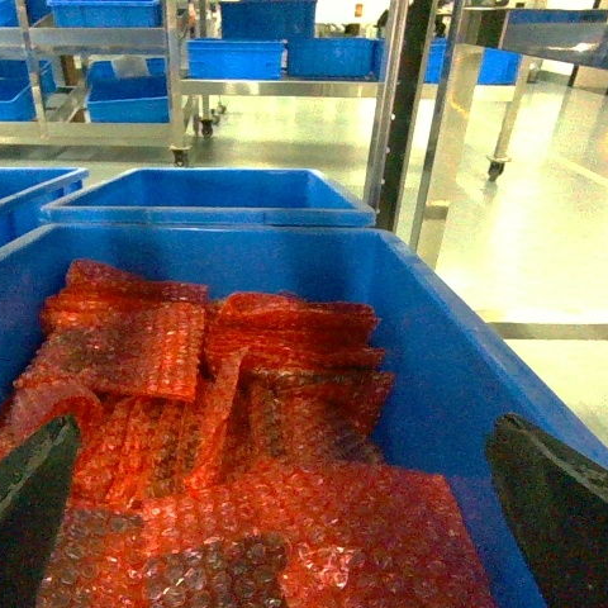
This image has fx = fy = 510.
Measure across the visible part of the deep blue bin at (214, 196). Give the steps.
Physical size ~ 35.0 cm
Edges: (71, 194), (356, 198)
Apparent size = sqrt((356 - 71)**2 + (198 - 194)**2) = 285 px
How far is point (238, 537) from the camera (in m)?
0.236
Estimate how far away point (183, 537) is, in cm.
23.9
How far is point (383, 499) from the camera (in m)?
0.254
